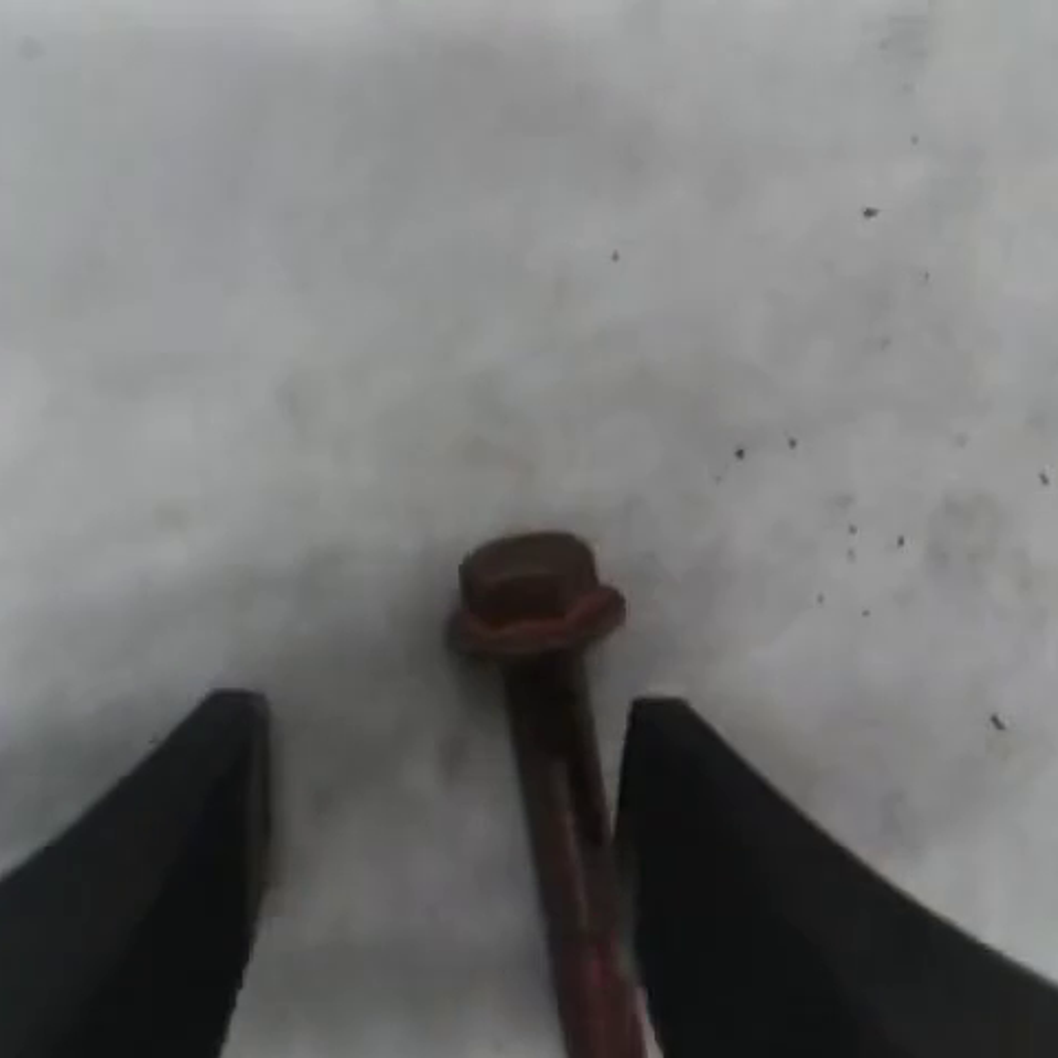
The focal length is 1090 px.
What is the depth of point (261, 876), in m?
0.12
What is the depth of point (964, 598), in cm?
15.3
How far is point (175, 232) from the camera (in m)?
0.12
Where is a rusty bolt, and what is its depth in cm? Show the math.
Pixel: (571, 838)
Endpoints: (532, 534), (553, 992)
Apparent size = √((553 - 532)² + (992 - 534)²) = 458 px
Physical size ≈ 5.9 cm
Depth = focal length × physical size / apparent size = 1090 × 5.9 / 458 = 14.0 cm
